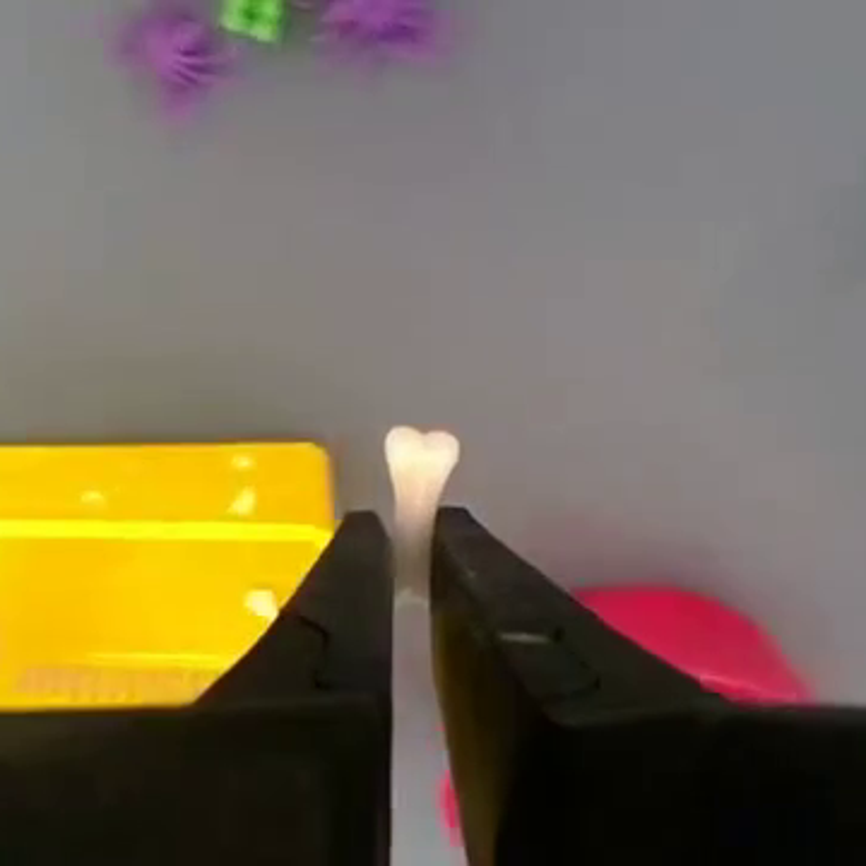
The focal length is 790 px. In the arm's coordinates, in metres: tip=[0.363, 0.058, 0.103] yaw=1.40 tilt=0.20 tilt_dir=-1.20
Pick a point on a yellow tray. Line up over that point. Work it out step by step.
Yellow tray: at (27, 576)
Where the gripper would land: (450, 321)
Offset right in the image ~ -0.138 m
Offset up in the image ~ -0.101 m
Image right, in the arm's axes = (cos(yaw), sin(yaw)) = (cos(1.40), sin(1.40)) = (0.170, 0.985)
Image up, in the arm's axes = (-sin(yaw), cos(yaw)) = (-0.985, 0.170)
Move = offset right * image right + offset up * image up = -0.138 * (0.170, 0.985) + (-0.101) * (-0.985, 0.170) = (0.076, -0.153) m
Goal = tip + move = (0.363, 0.058) + (0.076, -0.153) = (0.439, -0.095) m
Length of the move = sqrt(0.076**2 + (-0.153)**2) = 0.171 m
Already lined up (within 0.02 m)? 0.171 >= 0.02, so no
